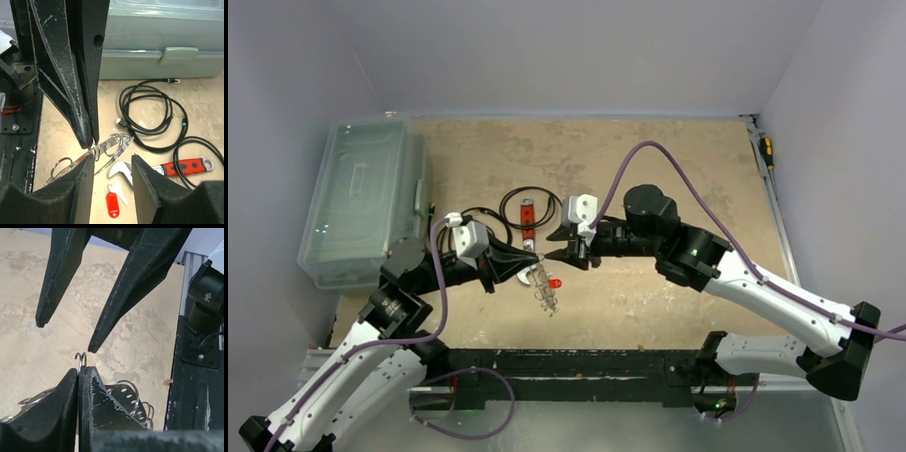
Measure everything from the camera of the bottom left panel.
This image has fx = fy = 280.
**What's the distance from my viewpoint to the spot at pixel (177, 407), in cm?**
About 46.8cm

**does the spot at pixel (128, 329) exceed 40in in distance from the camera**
No

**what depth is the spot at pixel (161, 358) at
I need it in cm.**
About 53.5cm

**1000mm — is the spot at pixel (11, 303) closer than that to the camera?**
Yes

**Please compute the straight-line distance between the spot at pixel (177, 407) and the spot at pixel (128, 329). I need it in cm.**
About 18.2cm

